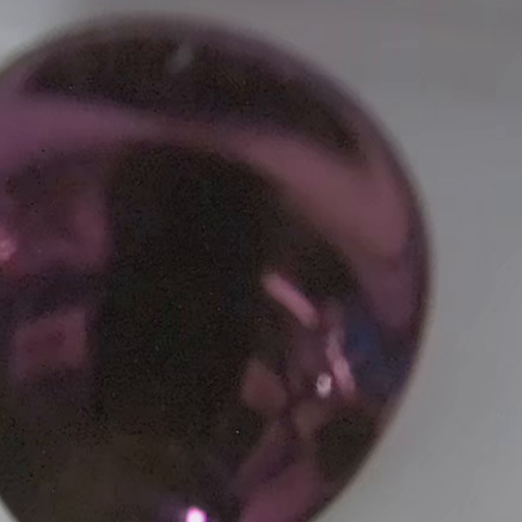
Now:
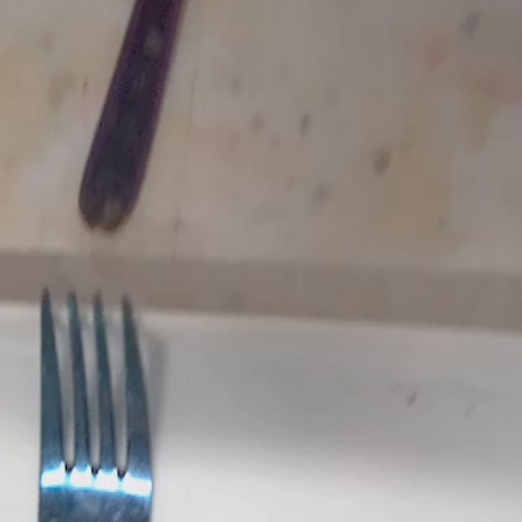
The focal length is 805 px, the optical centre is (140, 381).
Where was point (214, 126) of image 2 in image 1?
out of view
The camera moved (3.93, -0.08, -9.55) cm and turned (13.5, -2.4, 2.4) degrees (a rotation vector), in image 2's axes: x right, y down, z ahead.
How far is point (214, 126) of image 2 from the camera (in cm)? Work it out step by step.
In image 1: out of view, so can't triangulate
Depth ≈ 15.0 cm
